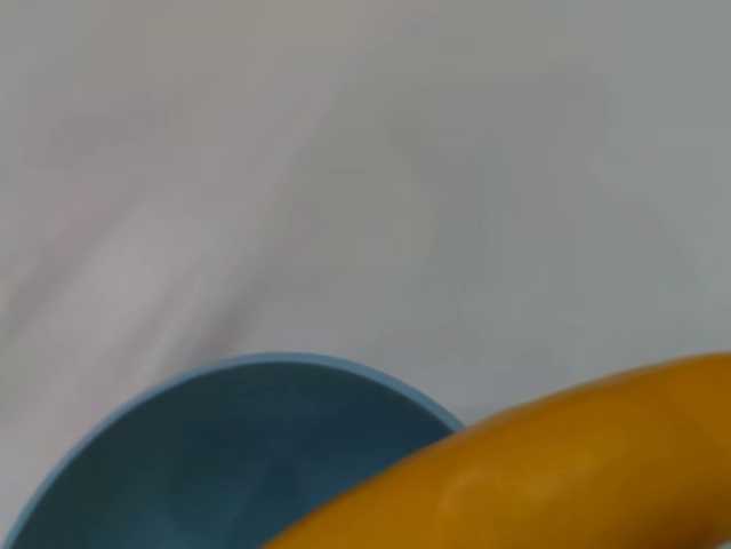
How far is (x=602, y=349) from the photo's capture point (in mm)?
265

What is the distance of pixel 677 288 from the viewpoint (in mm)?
269

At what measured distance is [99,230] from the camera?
356 millimetres

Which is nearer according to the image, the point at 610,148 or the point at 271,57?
the point at 610,148

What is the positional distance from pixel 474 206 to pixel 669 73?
0.11 m

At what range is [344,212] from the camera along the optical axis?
0.33 m

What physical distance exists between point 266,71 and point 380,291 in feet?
0.50

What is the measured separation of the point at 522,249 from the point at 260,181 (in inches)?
5.33

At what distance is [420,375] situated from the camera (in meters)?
0.28

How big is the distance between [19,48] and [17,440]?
257 mm

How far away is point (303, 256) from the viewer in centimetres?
32.0

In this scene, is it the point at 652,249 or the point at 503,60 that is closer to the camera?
the point at 652,249

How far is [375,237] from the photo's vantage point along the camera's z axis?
0.31 meters

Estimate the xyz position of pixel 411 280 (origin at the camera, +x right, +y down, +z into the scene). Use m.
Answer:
(0.017, 0.002, 0.300)

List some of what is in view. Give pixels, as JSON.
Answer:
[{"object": "banana", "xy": [548, 480]}, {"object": "bowl", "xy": [217, 458]}]

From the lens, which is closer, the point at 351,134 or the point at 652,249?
the point at 652,249

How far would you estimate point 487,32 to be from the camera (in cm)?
35.0

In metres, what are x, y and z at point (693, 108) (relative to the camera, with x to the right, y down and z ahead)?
(0.139, -0.073, 0.302)
